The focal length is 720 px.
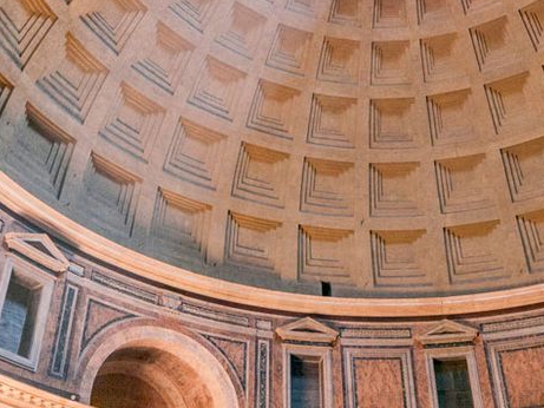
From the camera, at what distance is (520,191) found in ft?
75.2

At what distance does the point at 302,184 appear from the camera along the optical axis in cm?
2368

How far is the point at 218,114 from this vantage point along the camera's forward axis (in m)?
23.1

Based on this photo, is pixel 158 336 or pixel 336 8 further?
pixel 336 8

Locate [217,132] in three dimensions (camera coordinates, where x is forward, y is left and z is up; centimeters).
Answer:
(2305, 170, 226)

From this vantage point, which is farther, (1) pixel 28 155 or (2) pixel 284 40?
(2) pixel 284 40

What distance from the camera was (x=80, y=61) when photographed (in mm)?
20570

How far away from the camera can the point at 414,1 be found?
23.6m

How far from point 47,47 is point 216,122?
5763mm

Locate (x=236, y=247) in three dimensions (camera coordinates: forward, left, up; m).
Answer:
(22.83, 1.10, -1.36)

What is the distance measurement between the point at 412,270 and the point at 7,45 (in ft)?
44.8

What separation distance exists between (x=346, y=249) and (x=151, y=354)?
7171 millimetres

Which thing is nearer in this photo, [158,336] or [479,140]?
[158,336]

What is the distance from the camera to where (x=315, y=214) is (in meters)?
23.7

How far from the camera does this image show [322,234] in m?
23.7

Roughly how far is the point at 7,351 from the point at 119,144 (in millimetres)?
7383

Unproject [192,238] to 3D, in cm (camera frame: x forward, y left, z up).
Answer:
(2236, 242, -108)

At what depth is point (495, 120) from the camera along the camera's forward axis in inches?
920

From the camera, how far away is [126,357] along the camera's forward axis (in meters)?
20.4

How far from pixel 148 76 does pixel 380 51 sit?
7818 millimetres

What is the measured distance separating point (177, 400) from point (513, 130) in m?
13.4
